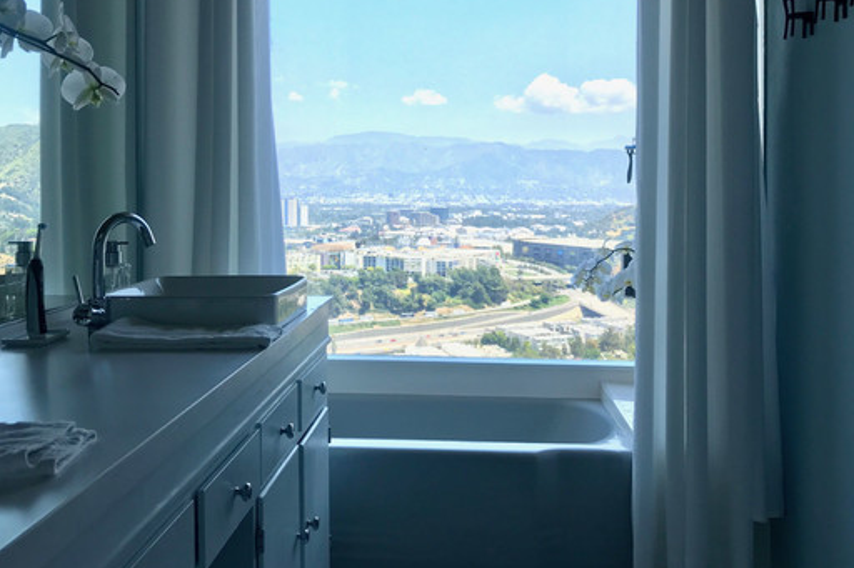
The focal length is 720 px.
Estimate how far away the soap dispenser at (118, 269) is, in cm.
189.3
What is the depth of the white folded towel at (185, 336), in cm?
137.6
